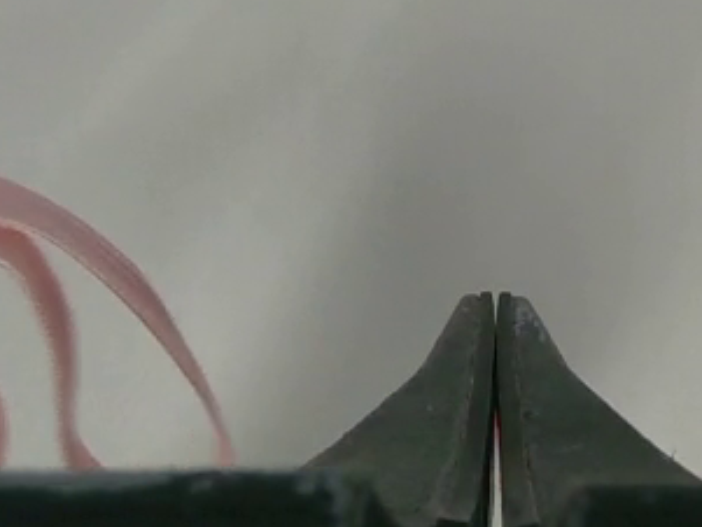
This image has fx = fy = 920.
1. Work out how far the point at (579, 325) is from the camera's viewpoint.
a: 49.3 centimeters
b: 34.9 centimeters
b
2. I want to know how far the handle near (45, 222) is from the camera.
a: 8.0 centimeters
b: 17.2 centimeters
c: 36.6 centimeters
c
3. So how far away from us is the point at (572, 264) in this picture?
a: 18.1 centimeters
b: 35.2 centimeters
b
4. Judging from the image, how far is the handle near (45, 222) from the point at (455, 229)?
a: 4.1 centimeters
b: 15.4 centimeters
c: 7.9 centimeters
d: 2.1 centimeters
b
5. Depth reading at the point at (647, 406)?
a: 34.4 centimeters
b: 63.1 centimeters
a
